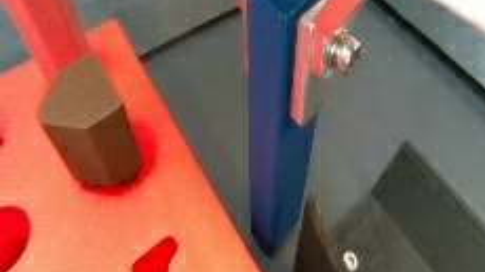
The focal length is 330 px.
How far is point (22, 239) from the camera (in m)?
0.215
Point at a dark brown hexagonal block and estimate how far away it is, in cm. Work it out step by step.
Location: (83, 114)
Edges: (55, 146), (122, 110)
Size in pixels = sqrt((122 - 55)**2 + (146 - 110)**2) = 76 px
True size ~ 3.9 cm
Depth = focal length * true size / size in pixels = 330 * 3.9 / 76 = 16.9 cm
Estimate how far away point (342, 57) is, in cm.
11.2
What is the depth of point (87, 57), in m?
0.183
